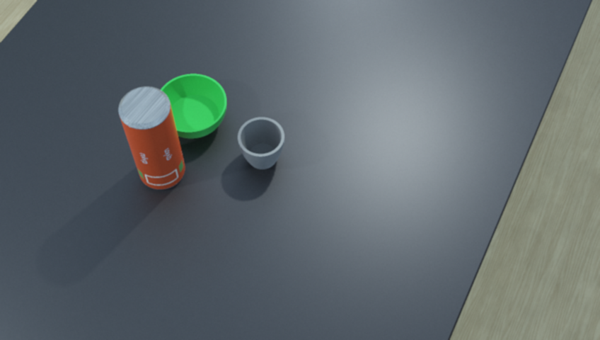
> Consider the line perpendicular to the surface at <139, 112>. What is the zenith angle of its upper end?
0°.
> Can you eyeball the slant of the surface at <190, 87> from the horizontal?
65°.
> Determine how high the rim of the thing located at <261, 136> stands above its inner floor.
0.040 meters.
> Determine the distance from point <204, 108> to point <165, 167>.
0.118 meters.
